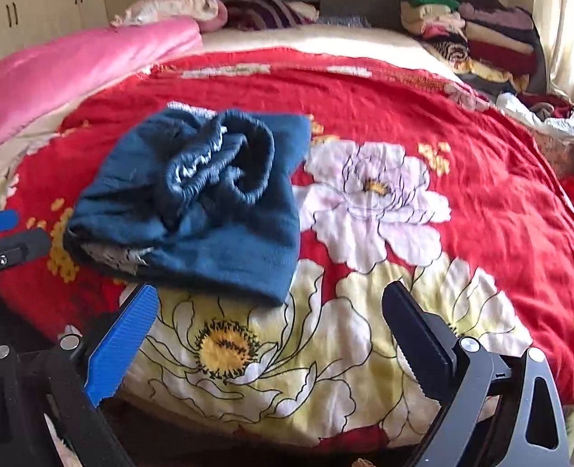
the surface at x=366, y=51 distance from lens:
74.7 cm
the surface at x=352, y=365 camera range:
15.5 cm
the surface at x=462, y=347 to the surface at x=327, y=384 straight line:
10.5 cm
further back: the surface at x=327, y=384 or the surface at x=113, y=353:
the surface at x=327, y=384
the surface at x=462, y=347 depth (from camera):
6.7 cm
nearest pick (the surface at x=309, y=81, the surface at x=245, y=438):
the surface at x=245, y=438
